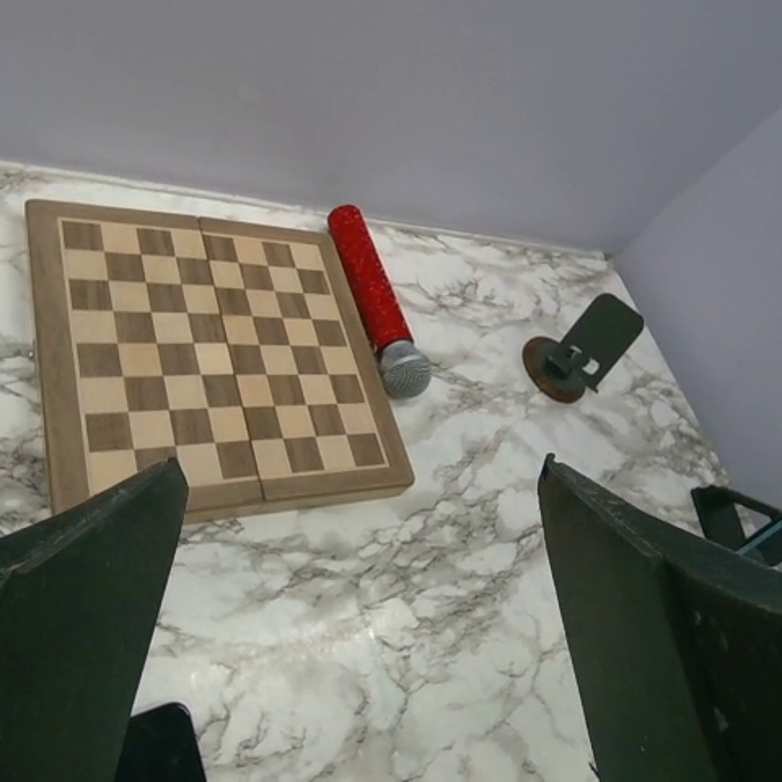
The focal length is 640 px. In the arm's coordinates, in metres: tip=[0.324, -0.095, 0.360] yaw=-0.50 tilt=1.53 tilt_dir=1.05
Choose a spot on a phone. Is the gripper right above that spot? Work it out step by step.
Phone: at (160, 748)
Going straight down, the gripper lands at: (124, 724)
Gap right in the image ≈ 0.022 m
Gap up in the image ≈ -0.013 m
Image right, in the arm's axes = (cos(yaw), sin(yaw)) = (cos(-0.50), sin(-0.50)) = (0.878, -0.479)
Image up, in the arm's axes = (-sin(yaw), cos(yaw)) = (0.479, 0.878)
Move = gap right × image right + gap up × image up = 0.022 × (0.878, -0.479) + (-0.013) × (0.479, 0.878) = (0.013, -0.022) m
Goal = tip + move = (0.324, -0.095) + (0.013, -0.022) = (0.337, -0.117) m
Distance to move = √(0.013² + (-0.022)²) = 0.026 m
Lined up (within 0.02 m)? 0.026 ≥ 0.02, so no
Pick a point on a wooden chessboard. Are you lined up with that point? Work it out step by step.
Wooden chessboard: at (204, 342)
Going straight down, the gripper lands at: (124, 724)
Gap right in the image ≈ -0.010 m (as if seen from straight overhead; perspective puts the point's pixel right of the landing spot)
Gap up in the image ≈ 0.283 m
Image right, in the arm's axes = (cos(yaw), sin(yaw)) = (cos(-0.50), sin(-0.50)) = (0.878, -0.479)
Image up, in the arm's axes = (-sin(yaw), cos(yaw)) = (0.479, 0.878)
Move = gap right × image right + gap up × image up = -0.010 × (0.878, -0.479) + 0.283 × (0.479, 0.878) = (0.127, 0.253) m
Goal = tip + move = (0.324, -0.095) + (0.127, 0.253) = (0.451, 0.158) m
Distance to move = √(0.127² + 0.253²) = 0.283 m
Lined up (within 0.02 m)? 0.283 ≥ 0.02, so no
